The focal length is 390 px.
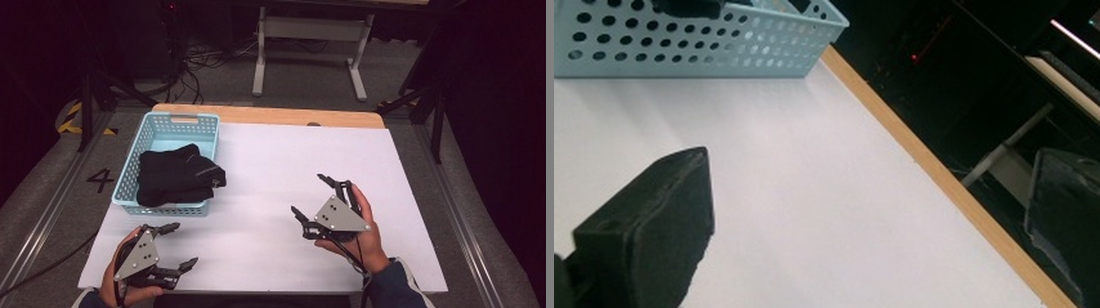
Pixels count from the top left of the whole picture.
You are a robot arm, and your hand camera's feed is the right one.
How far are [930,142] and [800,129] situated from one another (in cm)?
149.5

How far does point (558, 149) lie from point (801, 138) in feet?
0.652

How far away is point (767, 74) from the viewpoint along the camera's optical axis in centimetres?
41.8

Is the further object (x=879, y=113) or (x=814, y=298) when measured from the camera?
(x=879, y=113)

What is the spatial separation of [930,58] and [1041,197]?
6.531 ft

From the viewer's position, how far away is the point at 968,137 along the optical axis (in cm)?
171.9

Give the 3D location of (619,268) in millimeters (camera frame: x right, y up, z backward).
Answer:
(-32, -18, -62)

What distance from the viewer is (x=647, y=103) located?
30.6 cm

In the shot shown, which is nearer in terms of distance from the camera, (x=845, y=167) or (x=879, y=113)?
(x=845, y=167)

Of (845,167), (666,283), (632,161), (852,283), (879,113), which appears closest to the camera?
(666,283)

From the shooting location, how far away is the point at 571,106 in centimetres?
26.5

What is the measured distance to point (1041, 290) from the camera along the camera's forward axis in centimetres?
43.9

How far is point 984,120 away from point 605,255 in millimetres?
1754

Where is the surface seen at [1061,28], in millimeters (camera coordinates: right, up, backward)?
(876, 472, -1408)

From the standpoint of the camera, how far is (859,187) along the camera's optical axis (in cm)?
37.5

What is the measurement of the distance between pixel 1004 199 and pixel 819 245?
5.464ft

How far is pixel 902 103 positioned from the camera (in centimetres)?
206.5

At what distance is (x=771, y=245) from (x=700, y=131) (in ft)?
0.362

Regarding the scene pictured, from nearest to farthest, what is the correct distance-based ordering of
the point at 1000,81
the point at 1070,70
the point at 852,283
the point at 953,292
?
the point at 852,283 < the point at 953,292 < the point at 1070,70 < the point at 1000,81

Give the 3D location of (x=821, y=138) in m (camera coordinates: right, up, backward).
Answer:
(-0.005, 0.016, -0.397)

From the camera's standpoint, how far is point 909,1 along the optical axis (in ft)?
4.793

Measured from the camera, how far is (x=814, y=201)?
1.078ft

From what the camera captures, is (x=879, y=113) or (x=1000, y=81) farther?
(x=1000, y=81)
